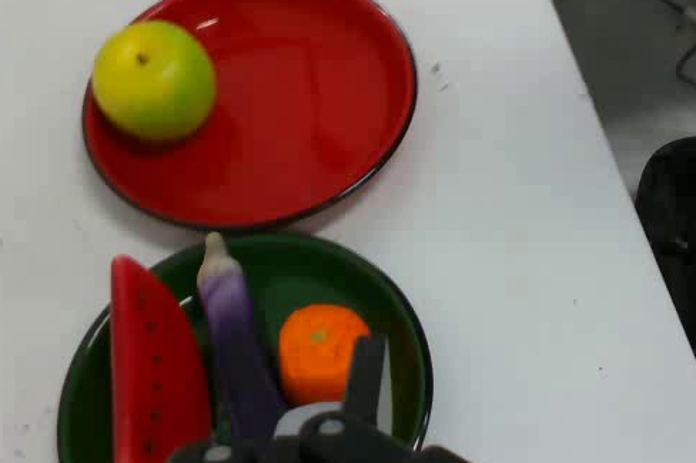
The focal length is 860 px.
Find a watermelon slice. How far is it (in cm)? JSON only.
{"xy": [153, 382], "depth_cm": 45.9}
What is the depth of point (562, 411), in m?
0.515
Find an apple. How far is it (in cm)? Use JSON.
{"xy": [153, 79], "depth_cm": 58.2}
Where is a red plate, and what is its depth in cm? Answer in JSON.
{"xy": [314, 64], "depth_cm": 65.7}
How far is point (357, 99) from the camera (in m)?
0.639
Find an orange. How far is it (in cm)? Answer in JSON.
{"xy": [320, 332], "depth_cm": 50.3}
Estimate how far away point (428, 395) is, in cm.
49.4
